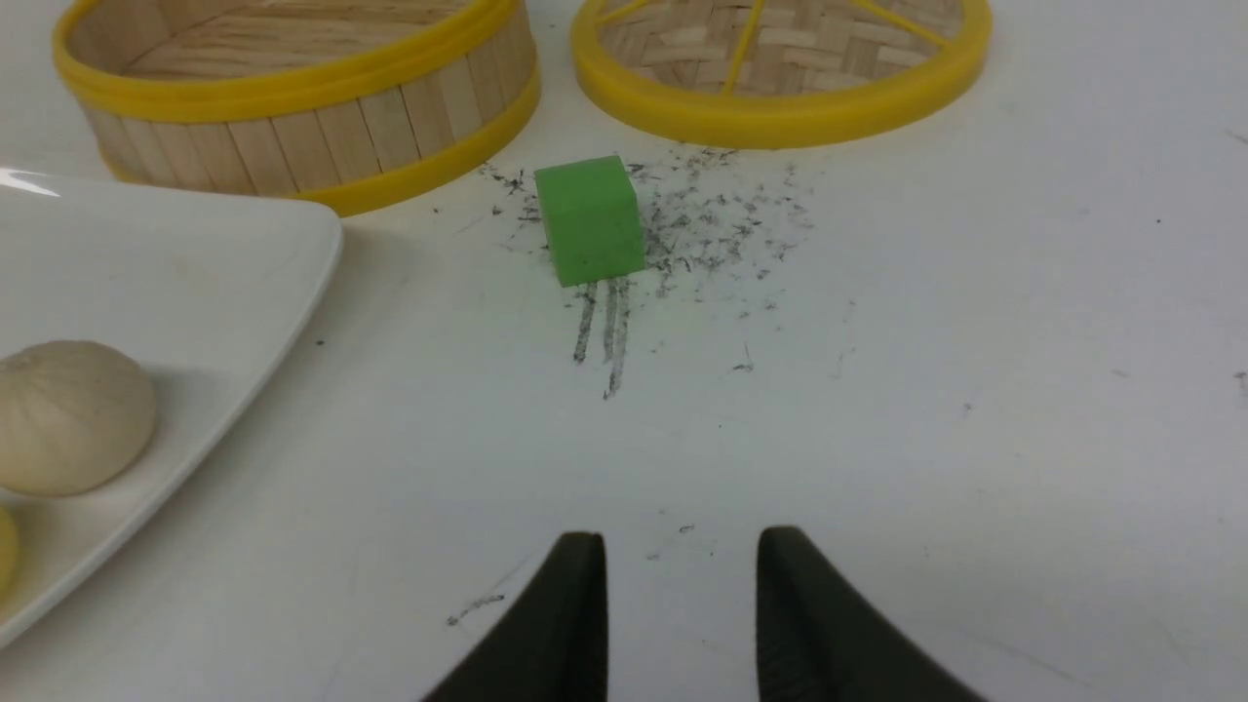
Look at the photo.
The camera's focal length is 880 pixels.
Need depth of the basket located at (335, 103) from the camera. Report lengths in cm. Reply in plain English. Roughly 36.6 cm.
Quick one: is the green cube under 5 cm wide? yep
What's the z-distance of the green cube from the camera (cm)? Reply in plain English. Looks like 33.4 cm.
